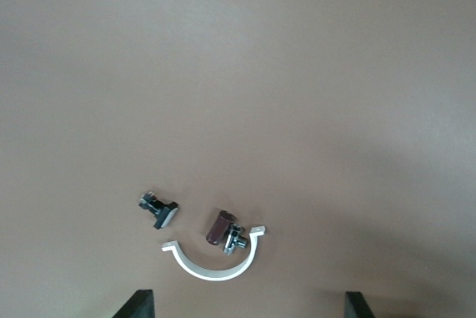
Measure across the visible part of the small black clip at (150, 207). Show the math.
Real size ~ 6.5 cm
Opposite edges: (139, 202), (171, 218)
Size in pixels = sqrt((171 - 139)**2 + (218 - 202)**2) = 36 px
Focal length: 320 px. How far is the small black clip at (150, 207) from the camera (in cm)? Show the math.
Distance from the camera = focal length * real size / size in pixels = 320 * 6.5 / 36 = 57.8 cm
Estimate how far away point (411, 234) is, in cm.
60.3
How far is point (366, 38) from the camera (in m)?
0.498
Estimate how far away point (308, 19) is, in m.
0.492
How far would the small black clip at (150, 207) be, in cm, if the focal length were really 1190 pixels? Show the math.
Distance from the camera = focal length * real size / size in pixels = 1190 * 6.5 / 36 = 214.9 cm
